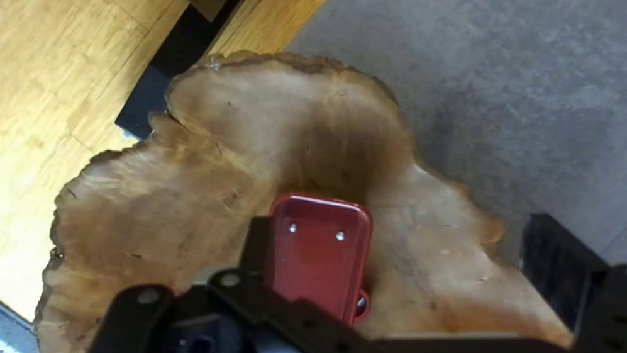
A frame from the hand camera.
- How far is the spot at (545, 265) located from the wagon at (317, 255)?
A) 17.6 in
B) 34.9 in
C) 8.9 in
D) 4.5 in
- D
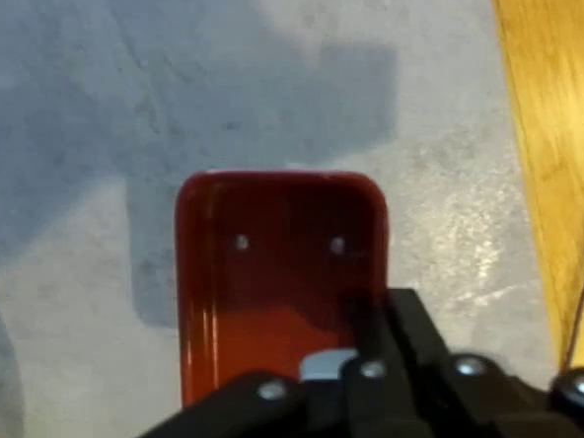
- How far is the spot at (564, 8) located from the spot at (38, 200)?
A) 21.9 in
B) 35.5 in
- B
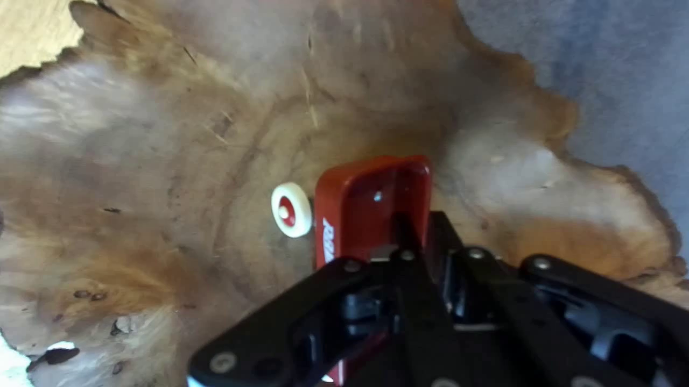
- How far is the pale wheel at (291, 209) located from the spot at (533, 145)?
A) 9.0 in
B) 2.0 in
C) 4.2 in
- C
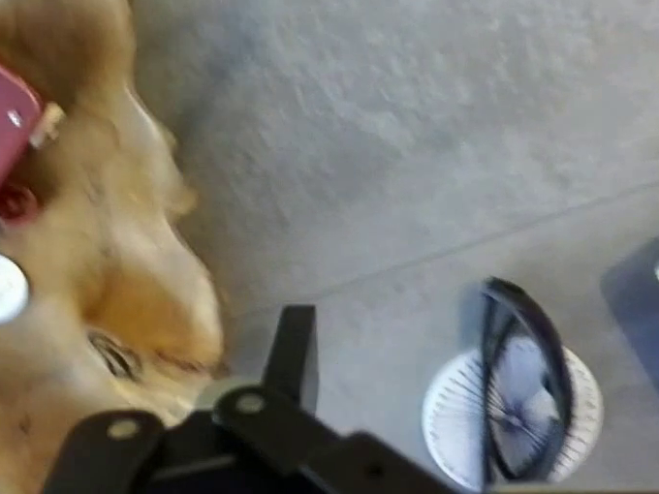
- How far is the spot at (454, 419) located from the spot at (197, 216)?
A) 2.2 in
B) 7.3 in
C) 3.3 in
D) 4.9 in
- B
